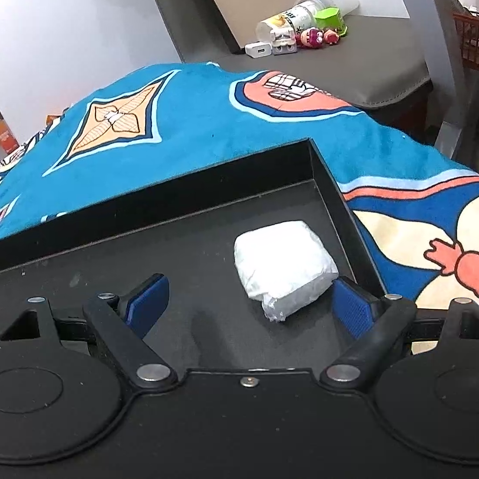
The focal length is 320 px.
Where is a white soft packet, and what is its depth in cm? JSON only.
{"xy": [283, 263], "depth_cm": 13.6}
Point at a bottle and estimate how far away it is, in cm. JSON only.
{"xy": [296, 29], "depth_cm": 51.3}
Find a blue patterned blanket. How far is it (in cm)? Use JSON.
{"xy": [197, 120], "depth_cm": 31.2}
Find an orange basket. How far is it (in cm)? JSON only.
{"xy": [478, 33], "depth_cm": 27.4}
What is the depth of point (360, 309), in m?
0.096
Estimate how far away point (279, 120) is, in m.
0.264
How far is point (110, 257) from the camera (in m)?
0.198
